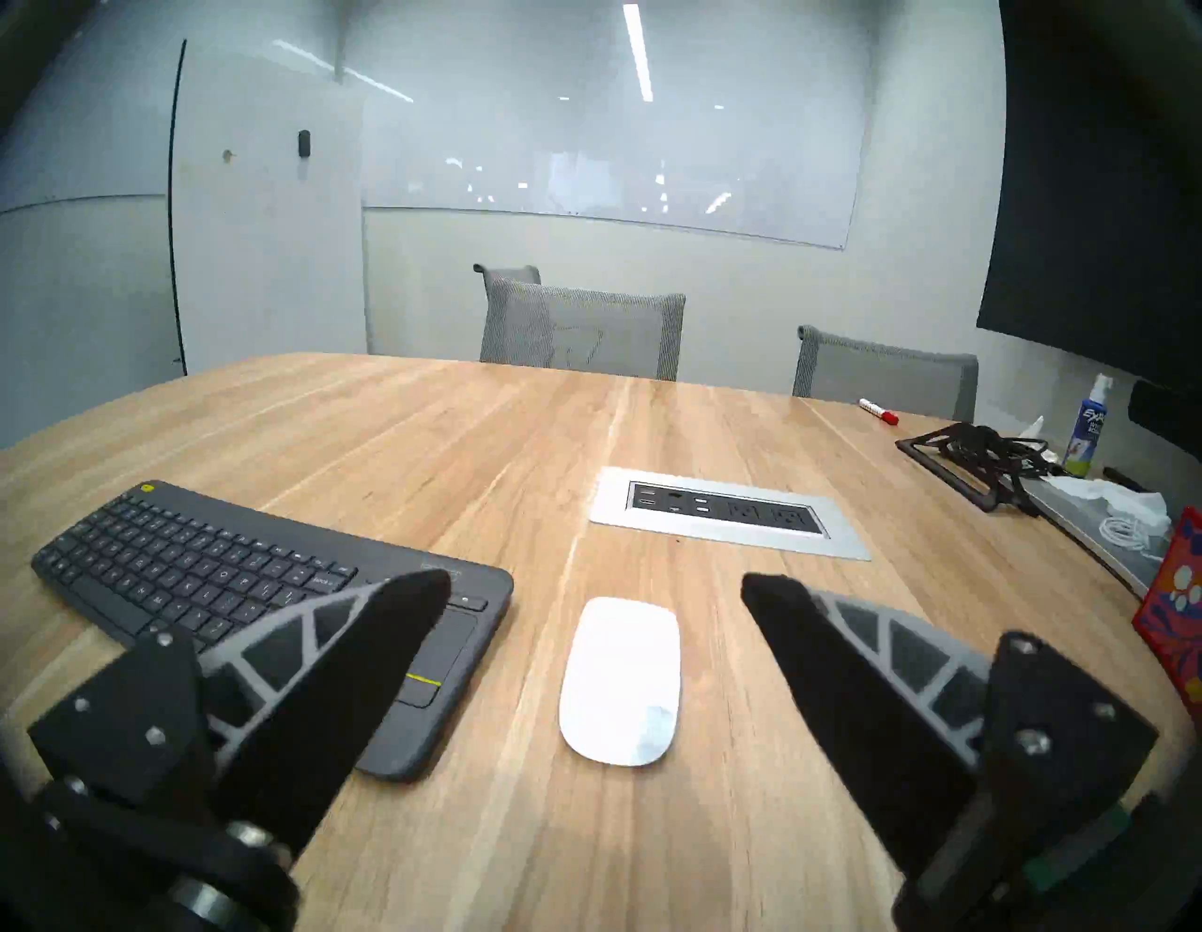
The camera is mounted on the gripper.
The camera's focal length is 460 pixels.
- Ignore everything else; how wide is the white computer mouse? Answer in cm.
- 6.2 cm, roughly.
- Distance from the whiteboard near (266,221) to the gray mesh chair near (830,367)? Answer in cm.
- Roughly 234.3 cm.
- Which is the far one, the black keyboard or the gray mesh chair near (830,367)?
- The gray mesh chair, by depth.
